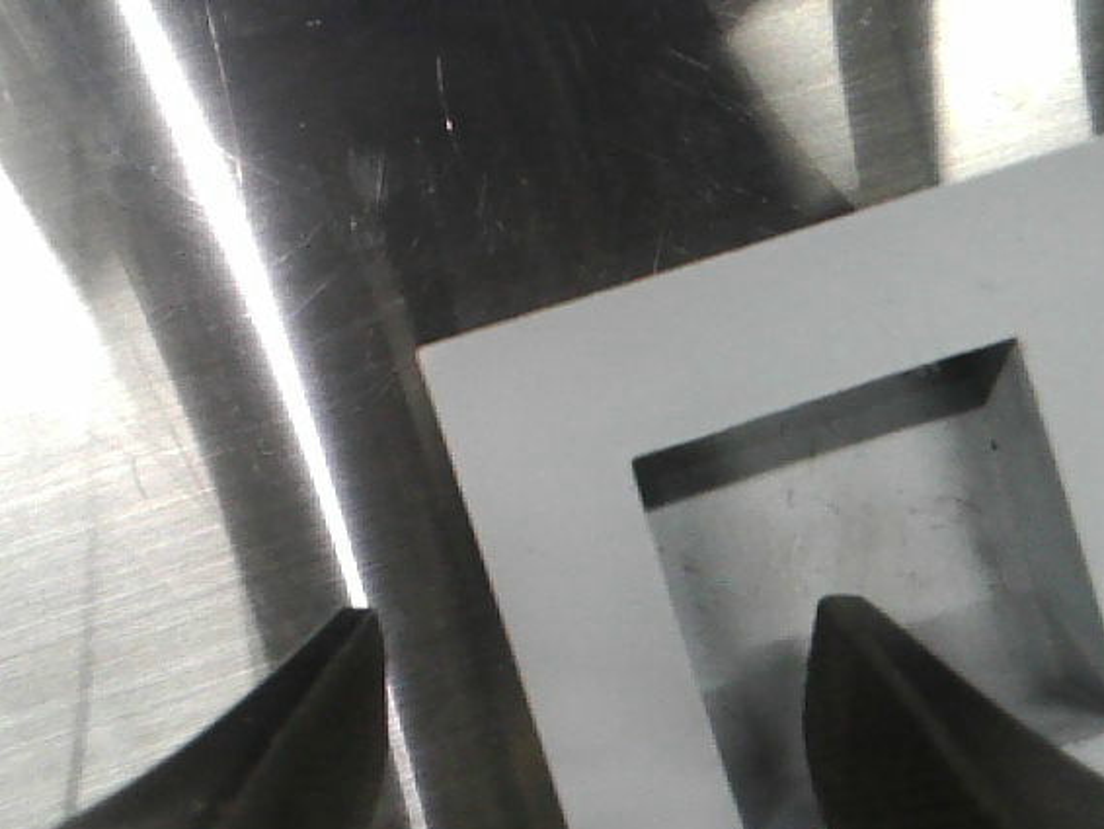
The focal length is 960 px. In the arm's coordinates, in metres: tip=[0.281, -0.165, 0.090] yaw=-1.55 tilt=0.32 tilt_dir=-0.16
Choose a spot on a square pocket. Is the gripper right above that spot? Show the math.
Square pocket: at (876, 508)
Spot straight below the gripper: (607, 665)
Error right in the image: about 0.039 m
Error up in the image: about 0.017 m
Image right, in the arm's axes = (cos(yaw), sin(yaw)) = (cos(-1.55), sin(-1.55)) = (0.021, -1.000)
Image up, in the arm's axes = (-sin(yaw), cos(yaw)) = (1.000, 0.021)
Move = error right * image right + error up * image up = 0.039 * (0.021, -1.000) + 0.017 * (1.000, 0.021) = (0.018, -0.039) m
Target = tip + move = (0.281, -0.165) + (0.018, -0.039) = (0.299, -0.204) m
Distance to move = sqrt(0.018^2 + (-0.039)^2) = 0.043 m
Lined up (within 0.02 m)? 0.043 >= 0.02, so no
